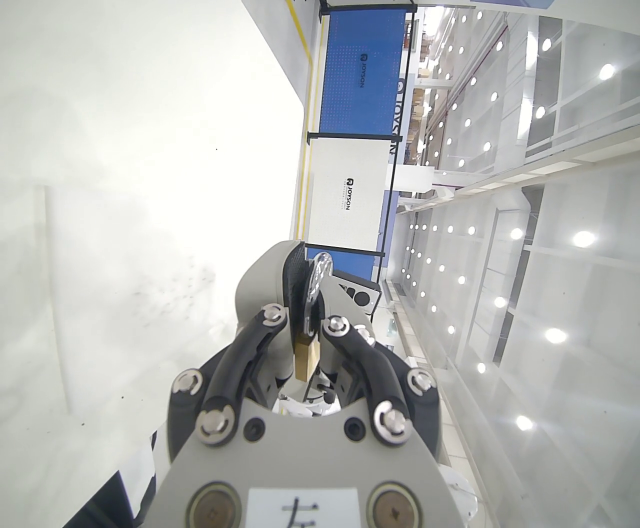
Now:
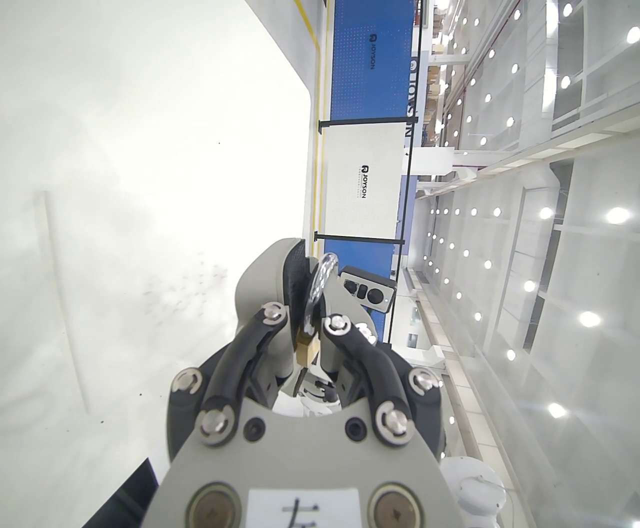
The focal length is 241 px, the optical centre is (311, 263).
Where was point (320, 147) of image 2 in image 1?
[307, 158]
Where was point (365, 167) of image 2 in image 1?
[350, 180]
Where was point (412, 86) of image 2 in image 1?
[398, 106]
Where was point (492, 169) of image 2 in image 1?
[468, 189]
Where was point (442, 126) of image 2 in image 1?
[424, 146]
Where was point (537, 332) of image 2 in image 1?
[506, 346]
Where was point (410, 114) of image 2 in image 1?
[395, 132]
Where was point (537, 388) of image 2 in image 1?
[506, 401]
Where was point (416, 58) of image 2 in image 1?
[403, 79]
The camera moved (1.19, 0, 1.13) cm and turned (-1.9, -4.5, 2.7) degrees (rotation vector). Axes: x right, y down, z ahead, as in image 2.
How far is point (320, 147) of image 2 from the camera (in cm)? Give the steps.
Match in image 1: (307, 158)
Lens distortion: small
Without the rotation = (307, 158) rotated by (1.9, 4.5, -2.7) degrees = (321, 148)
Disparity in x = 321 − 320 = 1 px, too small to triangulate
Depth ≈ 290.3 cm
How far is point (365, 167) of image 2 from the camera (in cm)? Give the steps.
Match in image 1: (350, 180)
Lens distortion: small
Without the rotation = (350, 180) rotated by (1.9, 4.5, -2.7) degrees = (366, 167)
Disparity in x = 366 − 365 = 1 px, too small to triangulate
Depth ≈ 272.5 cm
